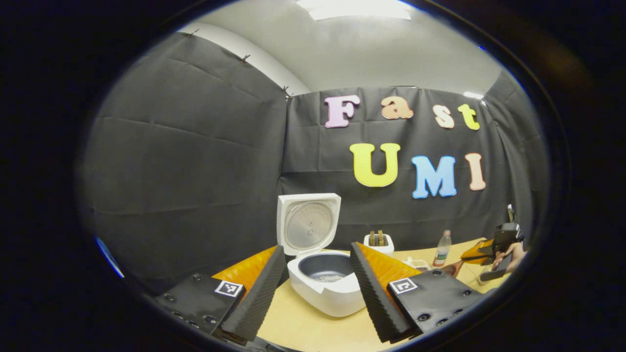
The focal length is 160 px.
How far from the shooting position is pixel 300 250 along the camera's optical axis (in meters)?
0.551

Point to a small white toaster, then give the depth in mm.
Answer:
(379, 242), 634 mm

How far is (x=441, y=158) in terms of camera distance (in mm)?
839

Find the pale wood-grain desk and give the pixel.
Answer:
[303, 327]

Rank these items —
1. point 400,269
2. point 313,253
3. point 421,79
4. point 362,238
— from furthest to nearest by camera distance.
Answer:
point 421,79 → point 362,238 → point 313,253 → point 400,269

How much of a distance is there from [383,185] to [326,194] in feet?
1.833

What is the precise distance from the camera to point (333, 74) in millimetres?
2394

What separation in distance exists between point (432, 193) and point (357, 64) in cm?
262.8

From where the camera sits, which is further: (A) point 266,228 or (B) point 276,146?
(B) point 276,146

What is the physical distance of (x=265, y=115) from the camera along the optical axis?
44.57 inches

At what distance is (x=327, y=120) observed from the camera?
1197 mm

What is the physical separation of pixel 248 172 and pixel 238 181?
0.358 feet

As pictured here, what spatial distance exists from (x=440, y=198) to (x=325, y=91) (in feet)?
4.656

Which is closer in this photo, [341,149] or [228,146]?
[228,146]

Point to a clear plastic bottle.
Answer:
[442, 248]

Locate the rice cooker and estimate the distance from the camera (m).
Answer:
(327, 288), 0.290 m

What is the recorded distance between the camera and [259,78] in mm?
1014

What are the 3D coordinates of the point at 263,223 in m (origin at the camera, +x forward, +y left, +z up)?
(1.041, 0.371, -0.366)

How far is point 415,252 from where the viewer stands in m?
0.685

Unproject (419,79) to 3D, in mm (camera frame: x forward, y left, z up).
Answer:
(1725, -1848, 1991)

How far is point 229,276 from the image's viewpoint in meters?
0.078
